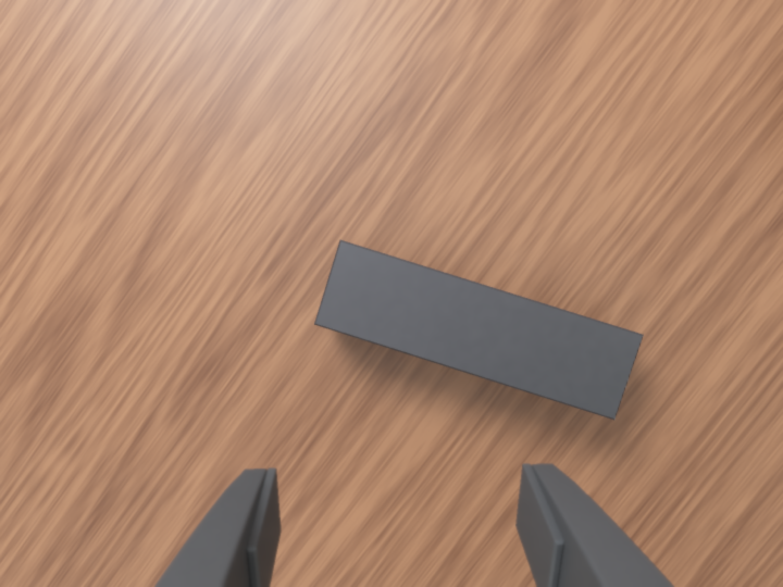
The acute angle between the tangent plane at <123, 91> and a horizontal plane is 0°.
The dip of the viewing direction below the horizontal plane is 87°.
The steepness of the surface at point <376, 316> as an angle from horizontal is 0°.
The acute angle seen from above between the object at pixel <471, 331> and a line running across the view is 17°.
